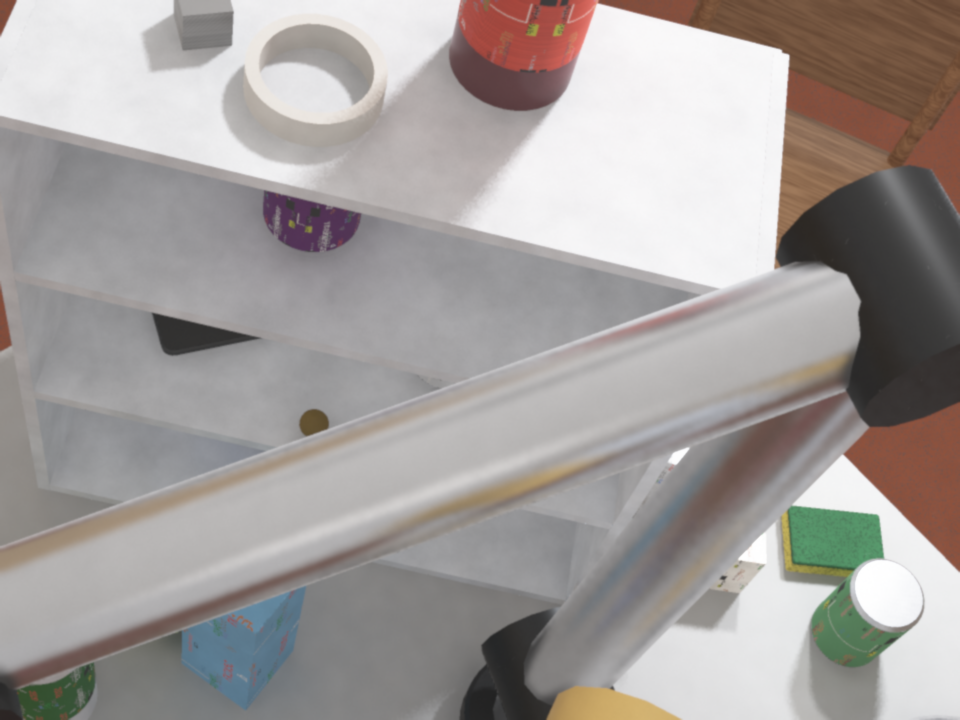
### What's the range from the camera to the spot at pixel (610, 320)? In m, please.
1.17

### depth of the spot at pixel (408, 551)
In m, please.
1.45

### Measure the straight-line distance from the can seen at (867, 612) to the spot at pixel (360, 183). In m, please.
0.70

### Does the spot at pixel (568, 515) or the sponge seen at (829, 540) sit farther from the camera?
sponge seen at (829, 540)

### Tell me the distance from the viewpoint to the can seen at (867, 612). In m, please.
1.39

